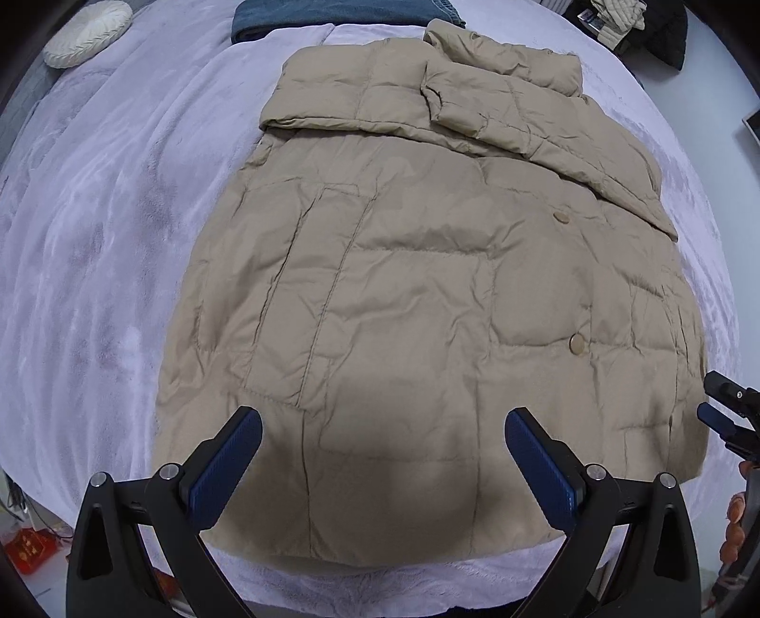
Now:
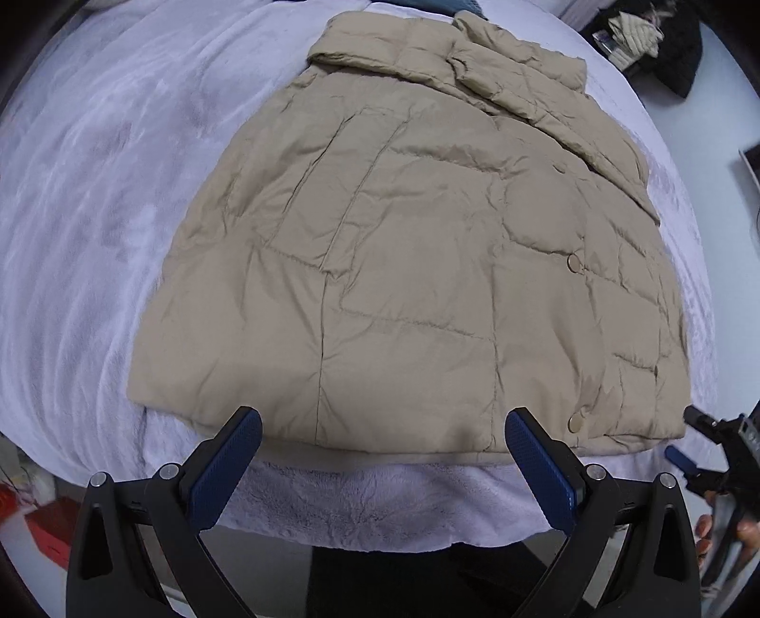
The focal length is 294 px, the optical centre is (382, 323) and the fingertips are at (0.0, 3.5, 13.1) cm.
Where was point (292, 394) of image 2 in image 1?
[287, 524]
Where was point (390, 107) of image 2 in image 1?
[354, 181]
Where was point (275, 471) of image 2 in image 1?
[284, 573]
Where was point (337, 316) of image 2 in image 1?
[317, 455]
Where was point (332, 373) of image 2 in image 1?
[318, 507]
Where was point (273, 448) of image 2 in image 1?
[279, 561]
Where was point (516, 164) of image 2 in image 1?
[506, 238]
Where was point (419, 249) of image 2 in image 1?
[394, 378]
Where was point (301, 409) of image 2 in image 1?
[296, 535]
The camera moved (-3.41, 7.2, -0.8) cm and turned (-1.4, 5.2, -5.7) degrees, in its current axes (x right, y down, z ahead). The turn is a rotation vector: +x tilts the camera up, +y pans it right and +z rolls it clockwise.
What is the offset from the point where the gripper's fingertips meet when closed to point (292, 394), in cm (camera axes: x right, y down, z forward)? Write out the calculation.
Same point in image 1: (287, 524)
Lens distortion: too large to triangulate
Depth by eye ≈ 14.2 cm
Right of the camera ≈ -4.6 cm
Down from the camera ≈ 3.6 cm
Offset = (right, down, depth) − fingertips = (-4.6, 3.6, 14.2) − (0.0, 3.5, 13.1) = (-4.6, 0.1, 1.1) cm
Between the fingers? maybe
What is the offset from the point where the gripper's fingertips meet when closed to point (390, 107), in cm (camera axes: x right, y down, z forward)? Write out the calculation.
Same point in image 1: (354, 181)
Lens distortion: too large to triangulate
Depth by eye ≈ 19.8 cm
Right of the camera ≈ 0.7 cm
Down from the camera ≈ -18.1 cm
Offset = (right, down, depth) − fingertips = (0.7, -18.1, 19.8) − (0.0, 3.5, 13.1) = (0.7, -21.6, 6.7) cm
Between the fingers? no
